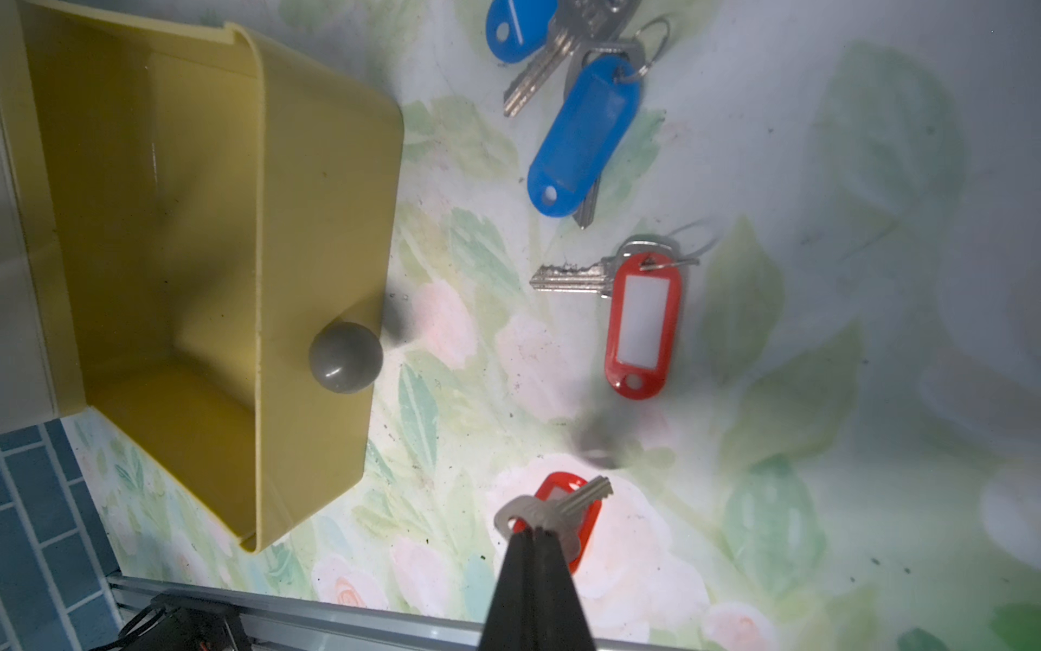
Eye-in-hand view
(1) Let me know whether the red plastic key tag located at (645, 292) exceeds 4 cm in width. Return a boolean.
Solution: false
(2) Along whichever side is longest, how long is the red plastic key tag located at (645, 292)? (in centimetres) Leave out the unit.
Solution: 4.9
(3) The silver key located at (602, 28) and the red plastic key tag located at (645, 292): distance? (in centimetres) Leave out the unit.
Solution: 7.9
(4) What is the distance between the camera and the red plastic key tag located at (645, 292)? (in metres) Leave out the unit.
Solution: 0.124
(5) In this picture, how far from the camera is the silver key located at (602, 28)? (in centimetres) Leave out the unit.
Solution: 11.5
